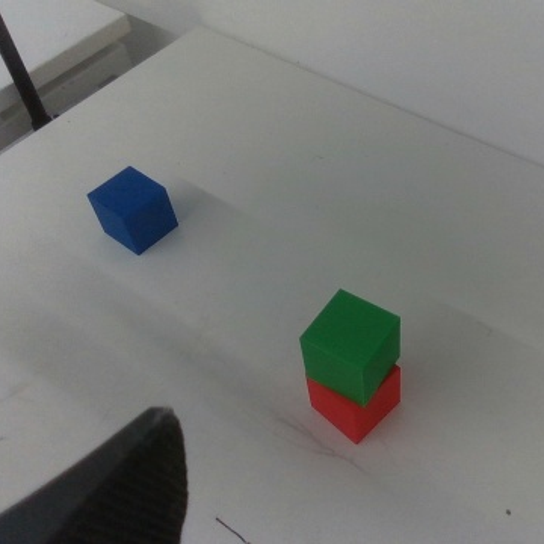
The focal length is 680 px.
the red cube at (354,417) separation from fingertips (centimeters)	37
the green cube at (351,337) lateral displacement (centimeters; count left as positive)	+1
